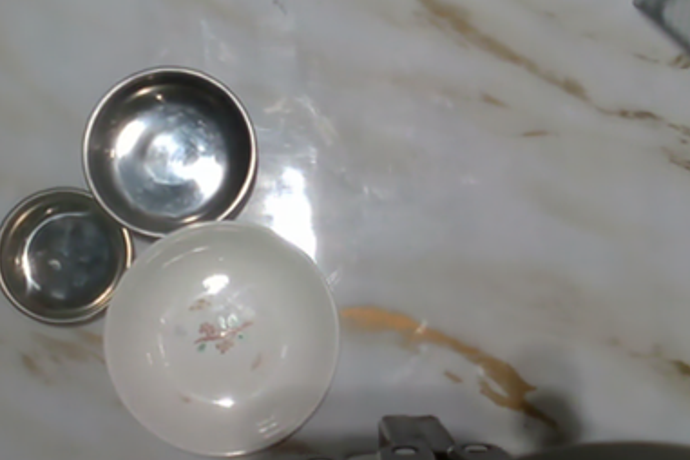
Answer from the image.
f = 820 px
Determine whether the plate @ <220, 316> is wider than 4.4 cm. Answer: Yep.
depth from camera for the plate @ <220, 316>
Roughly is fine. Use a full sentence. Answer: The distance from the camera to the plate @ <220, 316> is 37 cm.
